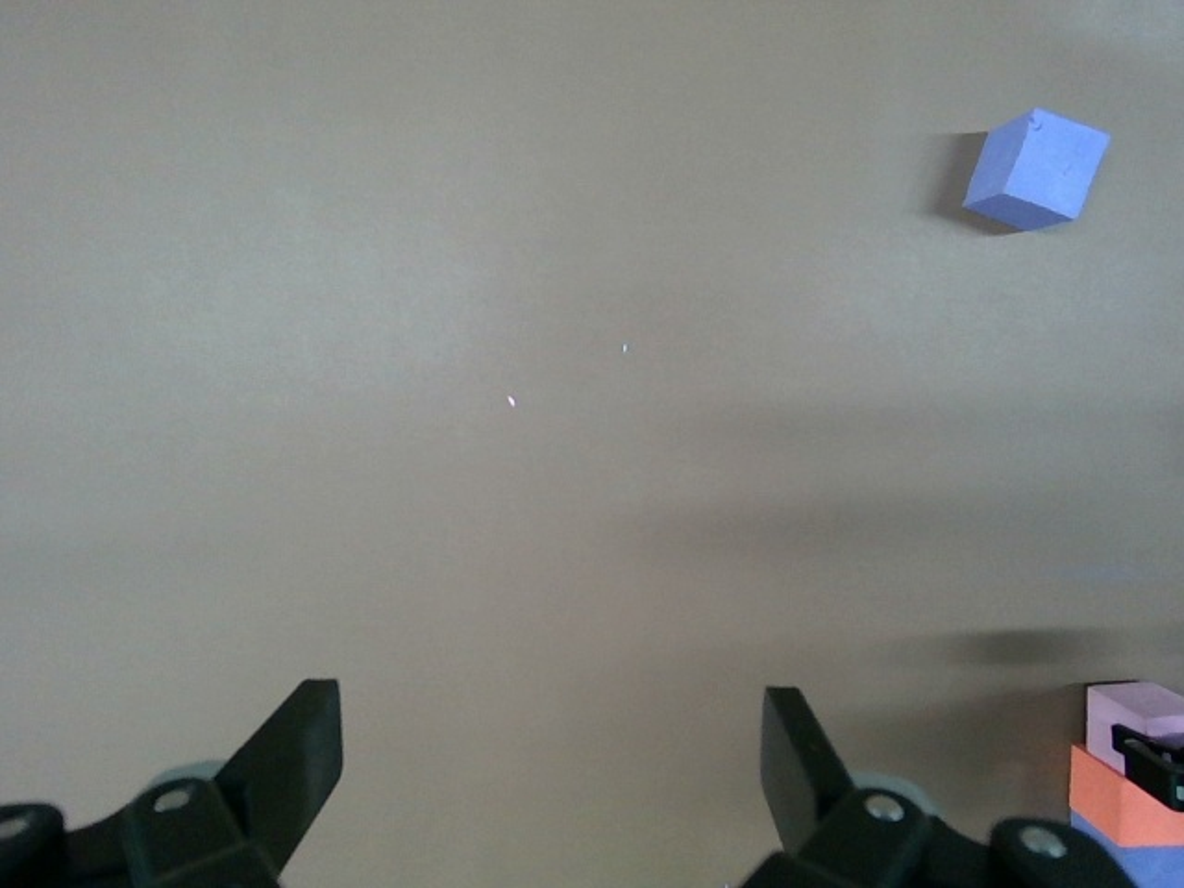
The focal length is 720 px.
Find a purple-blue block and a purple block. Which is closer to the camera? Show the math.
Purple-blue block: pixel (1038, 161), depth ≈ 50.9 cm
Purple block: pixel (1144, 707), depth ≈ 57.5 cm
Comparison: 50.9 < 57.5
Closer to the camera: purple-blue block
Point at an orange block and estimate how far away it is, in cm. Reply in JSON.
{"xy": [1103, 796], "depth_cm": 59.4}
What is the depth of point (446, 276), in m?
0.566
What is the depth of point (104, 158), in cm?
54.5
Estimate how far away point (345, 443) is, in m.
0.582
